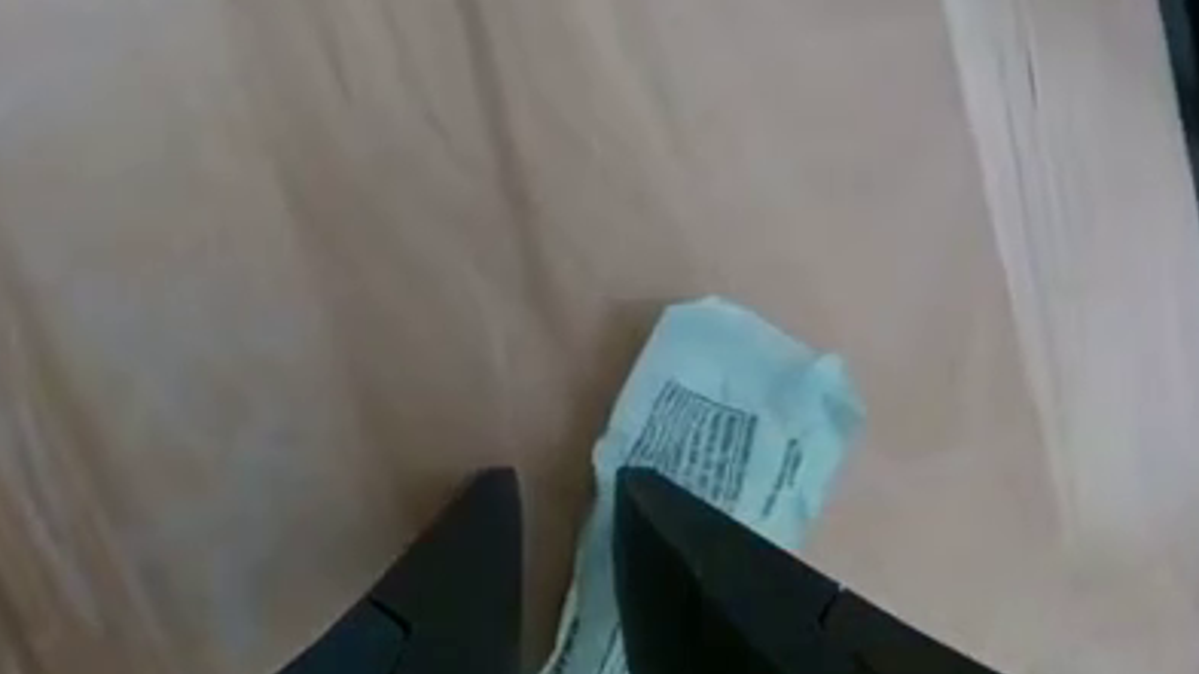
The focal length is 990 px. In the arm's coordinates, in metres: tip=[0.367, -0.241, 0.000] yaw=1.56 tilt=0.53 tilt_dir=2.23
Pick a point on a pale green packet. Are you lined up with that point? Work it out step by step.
Pale green packet: at (739, 413)
Where the gripper would land: (557, 500)
Error right in the image ≈ 0.018 m
Error up in the image ≈ 0.010 m
Image right, in the arm's axes = (cos(yaw), sin(yaw)) = (cos(1.56), sin(1.56)) = (0.011, 1.000)
Image up, in the arm's axes = (-sin(yaw), cos(yaw)) = (-1.000, 0.011)
Move = error right × image right + error up × image up = 0.018 × (0.011, 1.000) + 0.010 × (-1.000, 0.011) = (-0.010, 0.018) m
Goal = tip + move = (0.367, -0.241) + (-0.010, 0.018) = (0.357, -0.223) m
Length of the move = √((-0.010)² + 0.018²) = 0.021 m
Lined up (within 0.02 m)? 0.021 ≥ 0.02, so no
